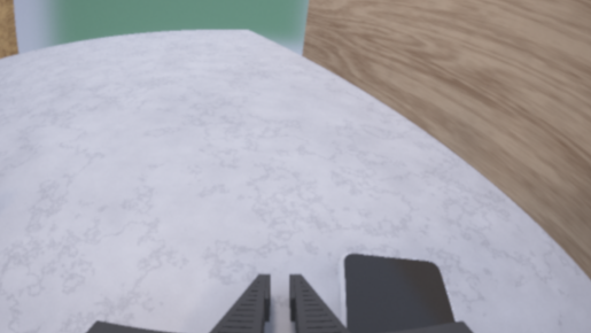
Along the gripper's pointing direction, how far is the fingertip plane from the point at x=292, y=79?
402 millimeters forward.

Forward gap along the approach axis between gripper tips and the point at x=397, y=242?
Close to 48 millimeters.

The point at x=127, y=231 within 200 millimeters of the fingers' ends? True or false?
true

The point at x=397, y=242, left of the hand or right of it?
My answer: right.

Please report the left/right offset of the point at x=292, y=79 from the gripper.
Close to 21 millimeters right.

